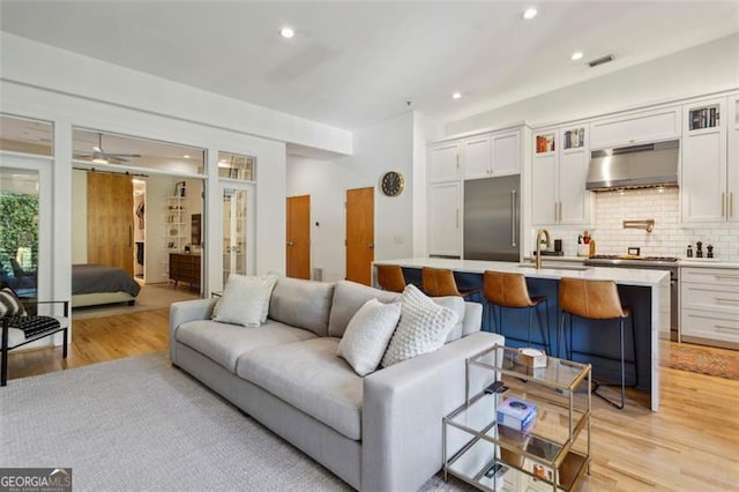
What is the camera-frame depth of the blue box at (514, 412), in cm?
195.5
